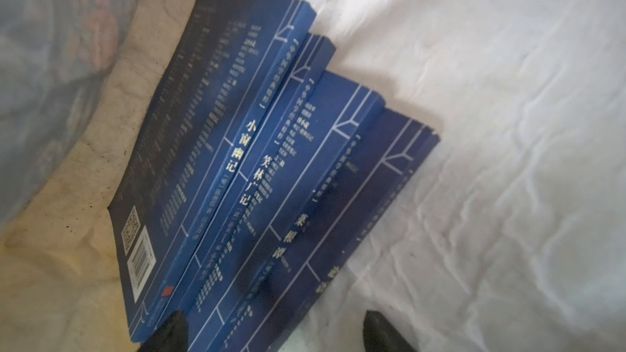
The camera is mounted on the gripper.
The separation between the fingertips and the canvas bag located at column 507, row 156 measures 92 millimetres.
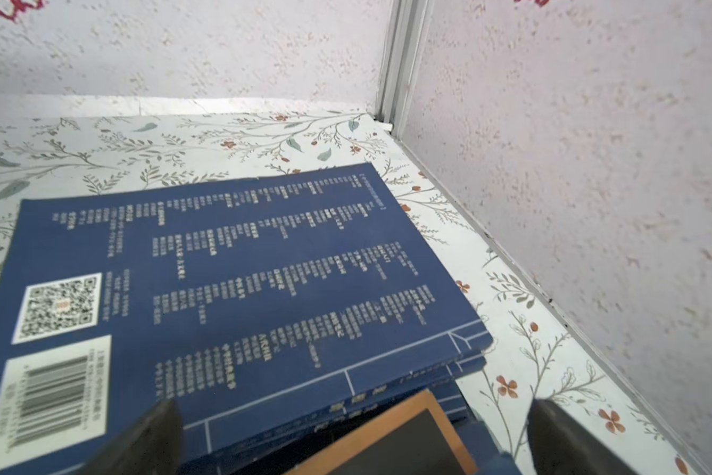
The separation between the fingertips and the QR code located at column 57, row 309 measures 136 millimetres.
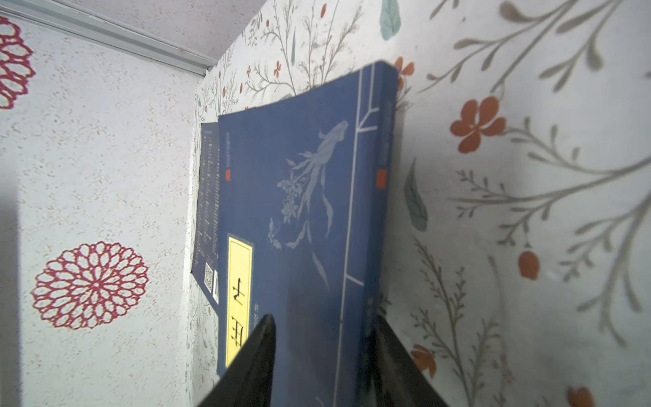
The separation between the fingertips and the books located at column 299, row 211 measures 51 millimetres.
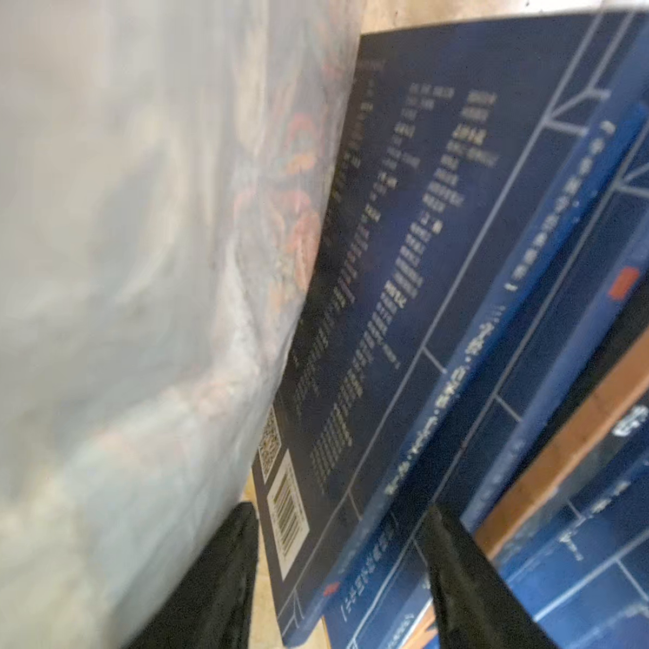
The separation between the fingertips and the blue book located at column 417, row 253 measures 68 millimetres.
